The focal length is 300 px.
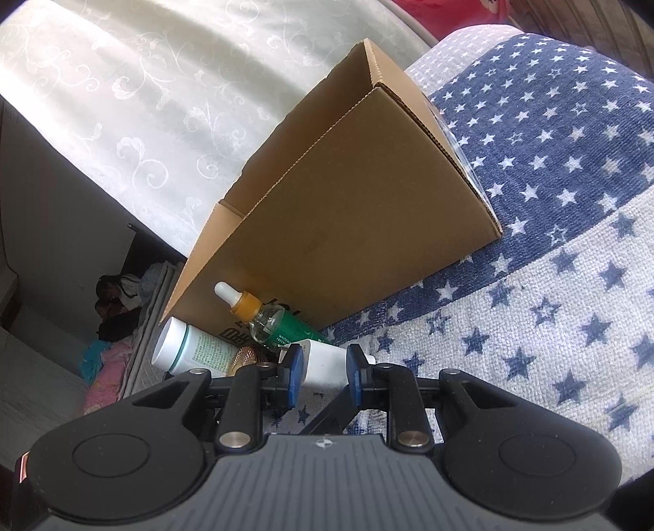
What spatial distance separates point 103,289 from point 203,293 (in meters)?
2.792

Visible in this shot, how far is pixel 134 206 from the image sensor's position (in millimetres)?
443

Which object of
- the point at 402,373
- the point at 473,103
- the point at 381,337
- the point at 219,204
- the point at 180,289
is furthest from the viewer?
the point at 219,204

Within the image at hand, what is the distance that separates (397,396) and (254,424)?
0.123 feet

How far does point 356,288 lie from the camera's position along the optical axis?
0.652 ft

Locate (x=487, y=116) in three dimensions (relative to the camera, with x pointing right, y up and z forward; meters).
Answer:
(0.141, 0.140, 0.209)

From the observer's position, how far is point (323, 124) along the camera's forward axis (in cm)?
30.9

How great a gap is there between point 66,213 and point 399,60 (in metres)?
2.675

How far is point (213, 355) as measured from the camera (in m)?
0.252

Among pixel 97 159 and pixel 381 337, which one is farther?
pixel 97 159

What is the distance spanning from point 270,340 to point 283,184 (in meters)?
0.109

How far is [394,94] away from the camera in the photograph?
0.102 m

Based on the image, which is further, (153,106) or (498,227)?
(153,106)

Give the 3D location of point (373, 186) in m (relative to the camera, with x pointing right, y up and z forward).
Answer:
(0.023, 0.043, 0.137)

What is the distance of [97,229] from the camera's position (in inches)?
79.59

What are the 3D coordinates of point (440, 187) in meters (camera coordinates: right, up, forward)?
(0.055, 0.043, 0.133)

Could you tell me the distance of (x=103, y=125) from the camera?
445 mm

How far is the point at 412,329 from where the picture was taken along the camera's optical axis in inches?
6.59

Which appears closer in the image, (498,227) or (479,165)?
(498,227)

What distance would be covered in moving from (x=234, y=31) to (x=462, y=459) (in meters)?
1.073

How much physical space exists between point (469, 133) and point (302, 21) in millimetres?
929

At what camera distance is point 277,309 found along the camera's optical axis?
21.2 cm

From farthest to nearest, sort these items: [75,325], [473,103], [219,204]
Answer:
[75,325]
[219,204]
[473,103]
